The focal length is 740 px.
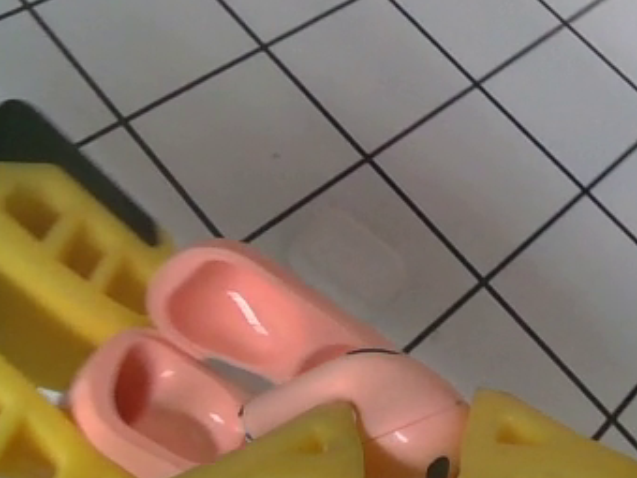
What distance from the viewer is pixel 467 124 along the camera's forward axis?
463 mm

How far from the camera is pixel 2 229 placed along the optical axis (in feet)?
0.433

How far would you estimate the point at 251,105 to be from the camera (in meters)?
0.444

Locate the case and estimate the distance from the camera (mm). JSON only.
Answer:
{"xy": [163, 398], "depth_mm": 139}

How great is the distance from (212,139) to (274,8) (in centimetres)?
11.0

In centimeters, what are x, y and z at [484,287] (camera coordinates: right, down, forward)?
(9.4, 2.7, 41.5)

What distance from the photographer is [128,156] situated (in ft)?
1.370

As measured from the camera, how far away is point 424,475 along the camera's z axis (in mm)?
85

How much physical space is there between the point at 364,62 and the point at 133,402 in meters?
0.370

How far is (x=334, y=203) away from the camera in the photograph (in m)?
0.424

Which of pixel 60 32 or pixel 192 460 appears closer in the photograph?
pixel 192 460

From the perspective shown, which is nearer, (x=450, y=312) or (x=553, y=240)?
(x=450, y=312)

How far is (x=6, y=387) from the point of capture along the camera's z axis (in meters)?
0.125

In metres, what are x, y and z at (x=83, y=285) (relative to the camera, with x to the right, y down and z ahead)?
(-0.042, 0.008, 0.140)

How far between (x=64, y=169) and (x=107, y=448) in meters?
0.051

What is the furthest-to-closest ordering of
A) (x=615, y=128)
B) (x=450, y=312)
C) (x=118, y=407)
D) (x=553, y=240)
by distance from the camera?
(x=615, y=128)
(x=553, y=240)
(x=450, y=312)
(x=118, y=407)

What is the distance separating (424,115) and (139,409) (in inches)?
14.03

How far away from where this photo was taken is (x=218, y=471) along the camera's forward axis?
0.077 metres
